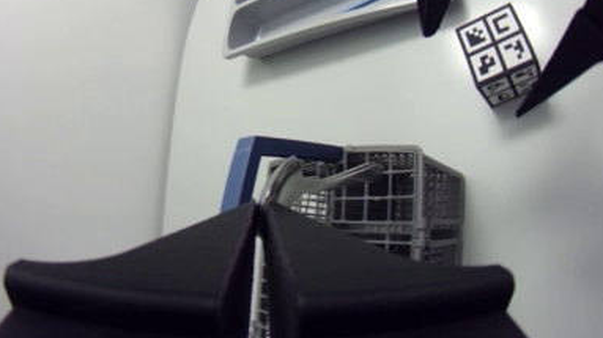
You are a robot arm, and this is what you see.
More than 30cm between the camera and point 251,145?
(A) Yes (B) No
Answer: (B)
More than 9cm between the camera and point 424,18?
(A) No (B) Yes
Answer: (B)
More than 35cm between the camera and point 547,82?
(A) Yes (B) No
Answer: (B)
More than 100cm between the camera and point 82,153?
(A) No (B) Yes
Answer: (A)
